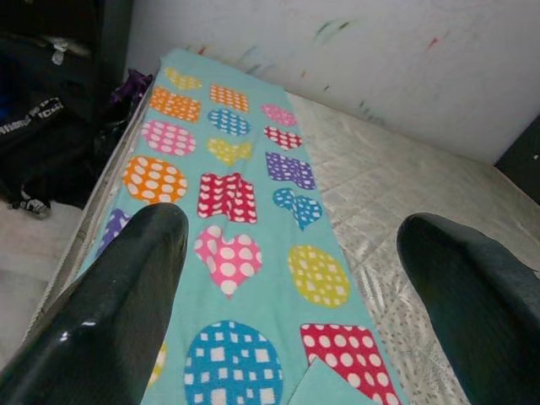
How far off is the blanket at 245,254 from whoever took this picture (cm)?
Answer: roughly 59.7 cm
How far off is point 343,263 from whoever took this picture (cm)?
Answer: roughly 68.8 cm
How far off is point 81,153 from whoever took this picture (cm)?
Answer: roughly 98.3 cm
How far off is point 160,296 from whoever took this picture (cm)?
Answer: roughly 8.0 cm
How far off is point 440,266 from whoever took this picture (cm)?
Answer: roughly 8.3 cm
